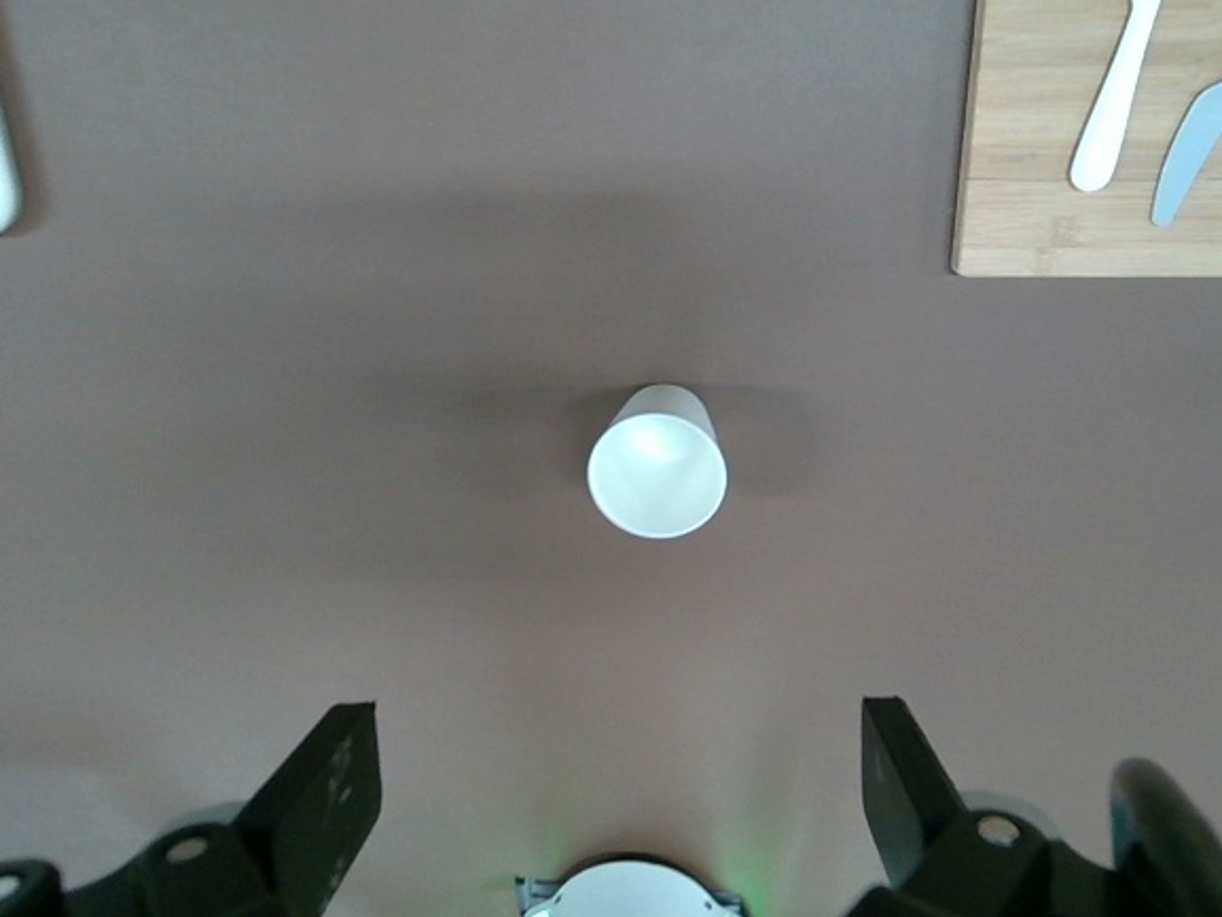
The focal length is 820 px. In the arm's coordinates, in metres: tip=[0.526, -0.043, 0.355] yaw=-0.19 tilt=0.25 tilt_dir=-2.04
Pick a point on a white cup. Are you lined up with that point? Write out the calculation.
White cup: pixel (657, 464)
Where the gripper would land: (691, 307)
Offset right in the image ≈ -0.021 m
Offset up in the image ≈ -0.097 m
Image right, in the arm's axes = (cos(yaw), sin(yaw)) = (cos(-0.19), sin(-0.19)) = (0.982, -0.189)
Image up, in the arm's axes = (-sin(yaw), cos(yaw)) = (0.189, 0.982)
Move = offset right × image right + offset up × image up = -0.021 × (0.982, -0.189) + (-0.097) × (0.189, 0.982) = (-0.039, -0.091) m
Target = tip + move = (0.526, -0.043) + (-0.039, -0.091) = (0.487, -0.134) m
Distance to move = √((-0.039)² + (-0.091)²) = 0.099 m
Lined up (within 0.02 m)? 0.099 ≥ 0.02, so no
